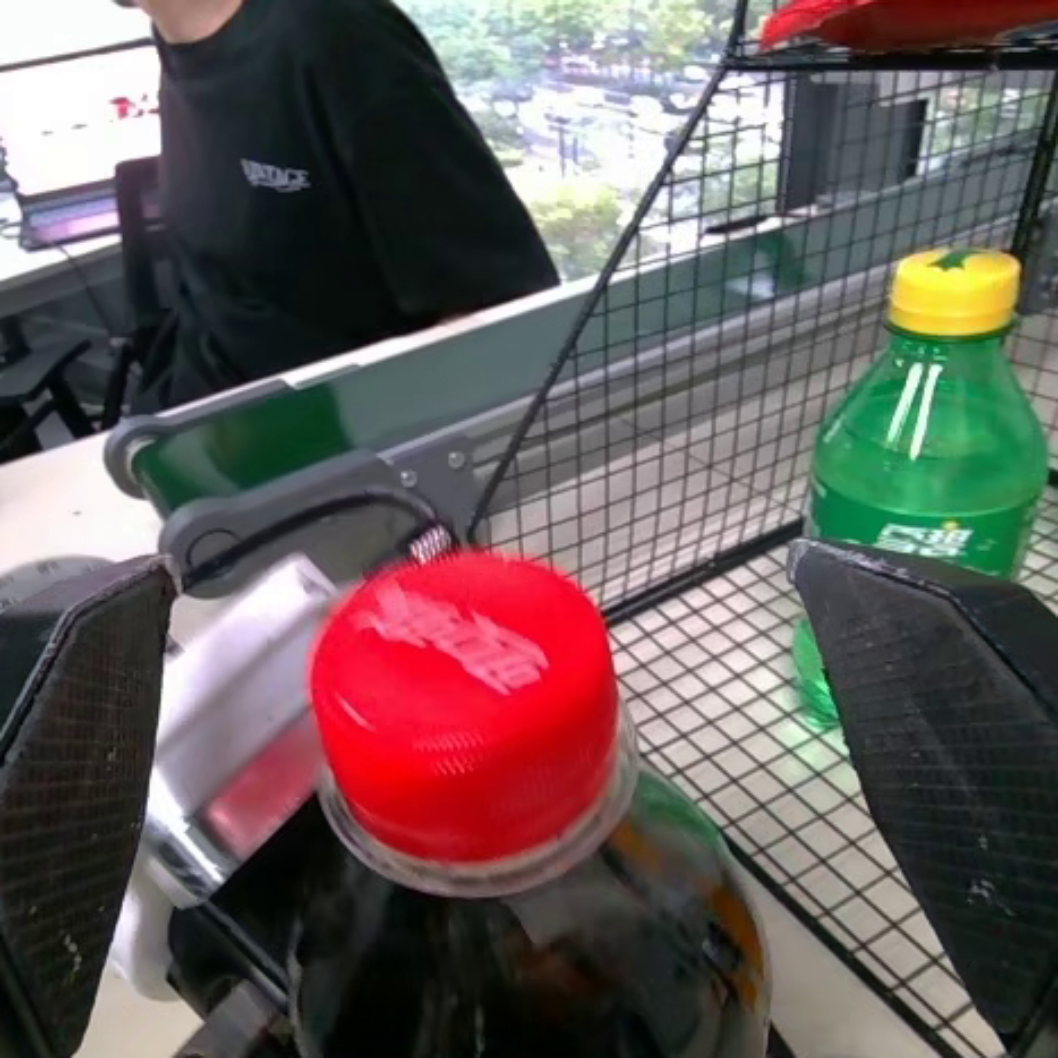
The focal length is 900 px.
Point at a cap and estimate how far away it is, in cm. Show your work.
Location: (465, 689)
Opposite edges: (324, 743), (612, 674)
Span in the image = sqrt((612 - 324)^2 + (743 - 674)^2) = 296 px
Real span ≈ 2.8 cm
Distance from the camera = focal length * real span / span in the image = 900 * 2.8 / 296 = 8.5 cm
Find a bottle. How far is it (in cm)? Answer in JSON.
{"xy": [934, 451], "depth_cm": 24.3}
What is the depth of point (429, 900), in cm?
8.8
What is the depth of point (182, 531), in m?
0.340
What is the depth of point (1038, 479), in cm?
24.8
